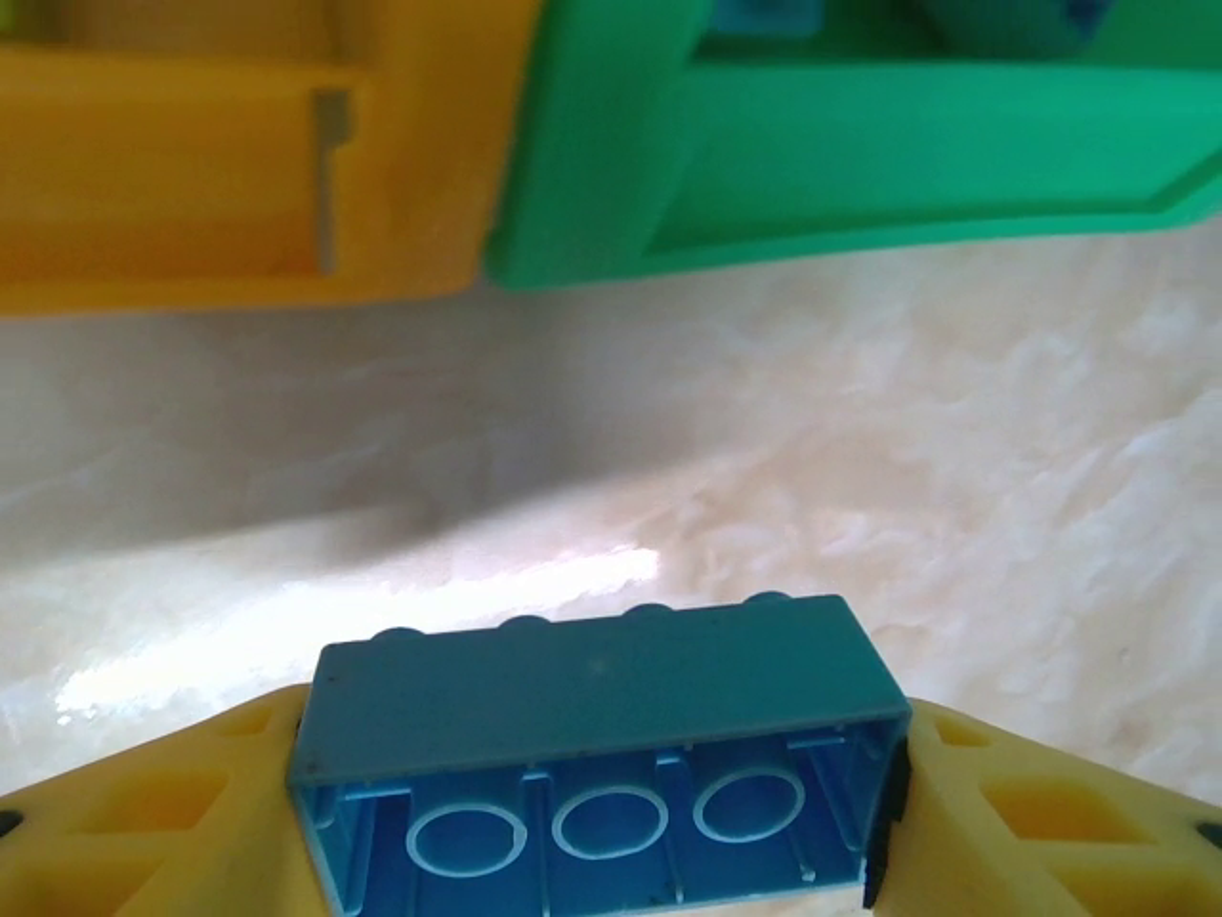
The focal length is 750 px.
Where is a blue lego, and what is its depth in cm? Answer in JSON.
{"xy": [646, 759], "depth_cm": 8.1}
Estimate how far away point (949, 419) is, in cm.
16.0
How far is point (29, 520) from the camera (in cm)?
10.4
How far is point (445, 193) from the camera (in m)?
0.067
